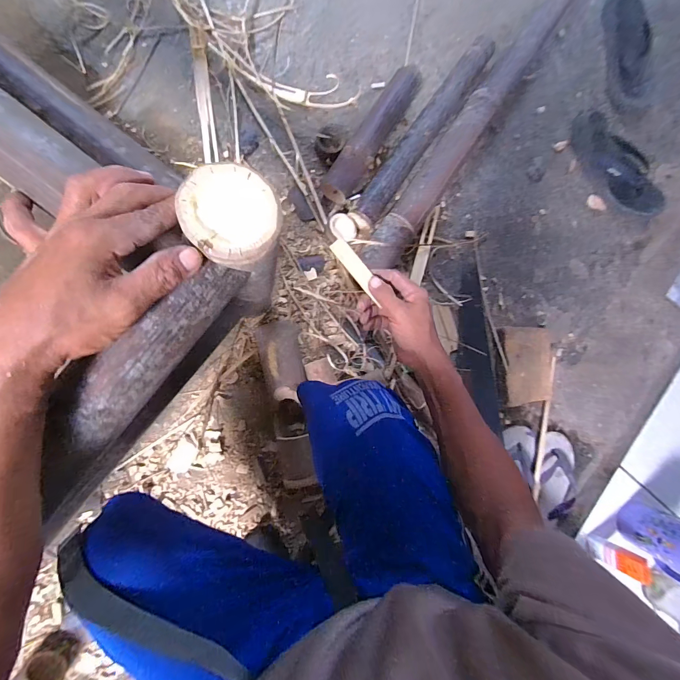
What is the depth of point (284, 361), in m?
0.633
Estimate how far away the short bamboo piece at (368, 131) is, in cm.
71.5
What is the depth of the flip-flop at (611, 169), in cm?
84.1
